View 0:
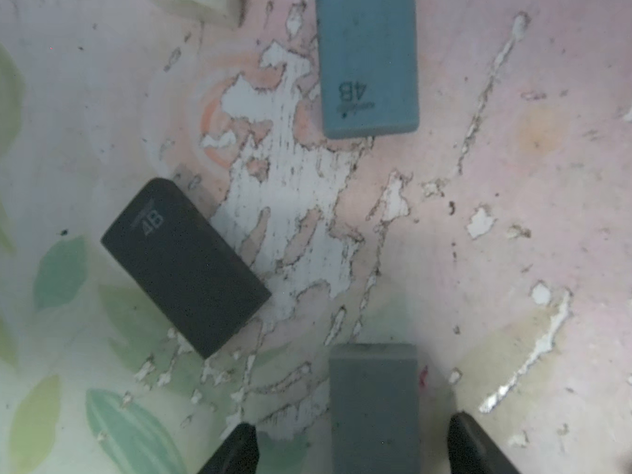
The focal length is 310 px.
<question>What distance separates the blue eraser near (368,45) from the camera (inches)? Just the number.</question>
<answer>3.0</answer>
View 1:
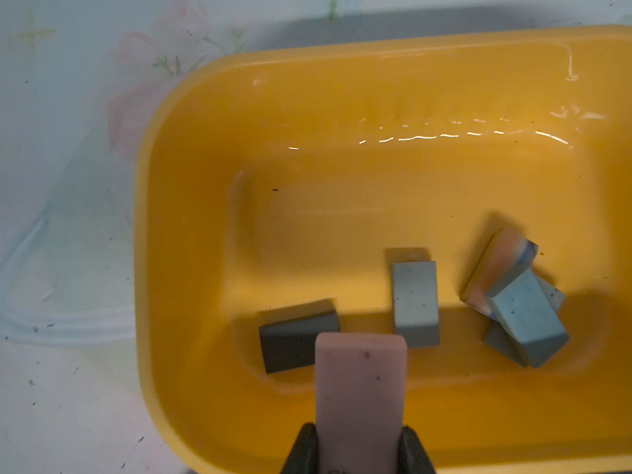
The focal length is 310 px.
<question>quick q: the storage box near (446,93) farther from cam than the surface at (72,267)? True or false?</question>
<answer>false</answer>
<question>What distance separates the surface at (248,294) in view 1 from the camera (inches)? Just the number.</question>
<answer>7.4</answer>
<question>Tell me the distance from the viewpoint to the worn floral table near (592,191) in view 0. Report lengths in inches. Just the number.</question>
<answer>2.9</answer>
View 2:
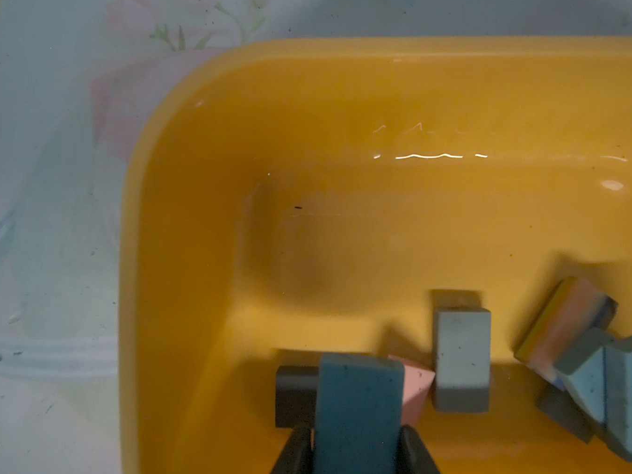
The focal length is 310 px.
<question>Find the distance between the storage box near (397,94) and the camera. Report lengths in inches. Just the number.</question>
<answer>4.2</answer>
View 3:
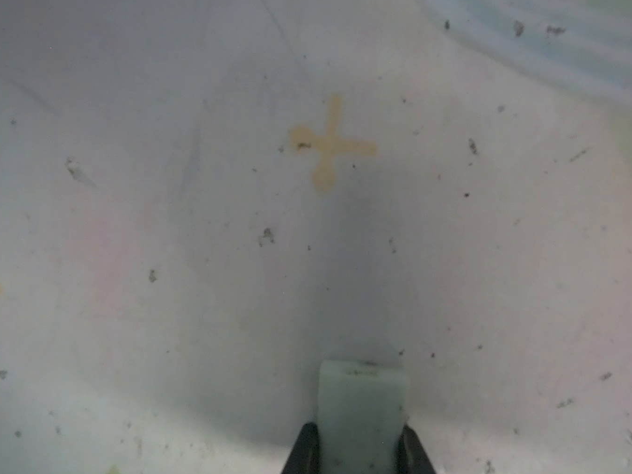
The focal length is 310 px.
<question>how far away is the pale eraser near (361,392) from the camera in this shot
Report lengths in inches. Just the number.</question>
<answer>3.4</answer>
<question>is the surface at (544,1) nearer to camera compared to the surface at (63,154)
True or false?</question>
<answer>true</answer>
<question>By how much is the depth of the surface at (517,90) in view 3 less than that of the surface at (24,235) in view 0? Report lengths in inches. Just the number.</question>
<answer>1.3</answer>
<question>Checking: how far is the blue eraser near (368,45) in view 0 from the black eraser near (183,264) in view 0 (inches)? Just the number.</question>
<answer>2.8</answer>
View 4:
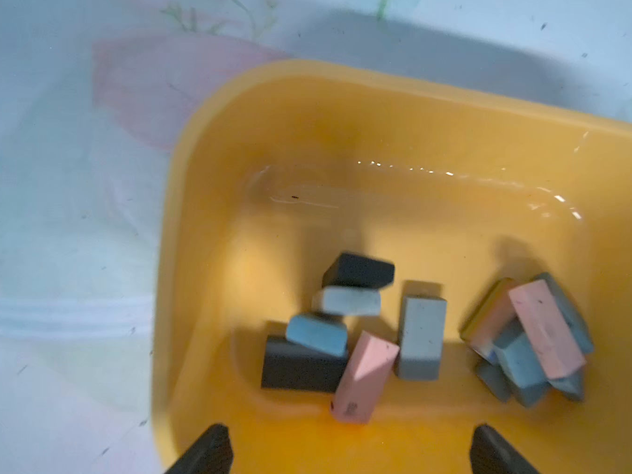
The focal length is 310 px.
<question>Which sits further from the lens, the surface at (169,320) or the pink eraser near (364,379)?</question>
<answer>pink eraser near (364,379)</answer>
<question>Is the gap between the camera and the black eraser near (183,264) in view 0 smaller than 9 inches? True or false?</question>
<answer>true</answer>
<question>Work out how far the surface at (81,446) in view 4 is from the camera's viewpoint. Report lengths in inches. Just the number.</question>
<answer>6.8</answer>
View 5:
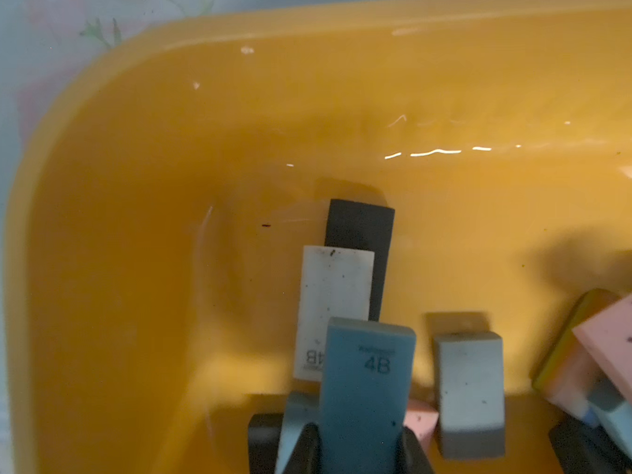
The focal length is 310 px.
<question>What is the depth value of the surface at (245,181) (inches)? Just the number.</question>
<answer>5.0</answer>
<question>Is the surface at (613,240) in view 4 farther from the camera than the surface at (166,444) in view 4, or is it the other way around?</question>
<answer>surface at (613,240) in view 4</answer>
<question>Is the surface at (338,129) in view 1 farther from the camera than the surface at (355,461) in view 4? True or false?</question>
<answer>true</answer>
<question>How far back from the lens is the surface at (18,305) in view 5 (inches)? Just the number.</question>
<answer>3.0</answer>
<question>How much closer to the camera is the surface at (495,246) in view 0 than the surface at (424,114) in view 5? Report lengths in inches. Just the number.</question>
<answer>0.8</answer>
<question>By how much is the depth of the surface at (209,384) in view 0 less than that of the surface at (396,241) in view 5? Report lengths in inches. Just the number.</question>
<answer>0.8</answer>
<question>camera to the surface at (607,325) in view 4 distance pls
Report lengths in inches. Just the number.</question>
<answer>6.6</answer>
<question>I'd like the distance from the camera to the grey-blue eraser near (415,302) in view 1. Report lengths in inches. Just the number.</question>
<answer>6.5</answer>
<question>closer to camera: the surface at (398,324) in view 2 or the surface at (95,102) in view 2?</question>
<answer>surface at (398,324) in view 2</answer>
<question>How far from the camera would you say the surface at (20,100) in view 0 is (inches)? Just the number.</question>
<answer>4.2</answer>
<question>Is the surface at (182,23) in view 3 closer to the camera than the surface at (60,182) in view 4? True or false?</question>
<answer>true</answer>
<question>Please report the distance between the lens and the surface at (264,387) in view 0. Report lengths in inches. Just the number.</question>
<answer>3.9</answer>
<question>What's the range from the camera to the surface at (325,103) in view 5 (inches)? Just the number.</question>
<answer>3.8</answer>
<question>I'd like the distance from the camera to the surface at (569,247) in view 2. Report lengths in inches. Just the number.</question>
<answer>5.4</answer>
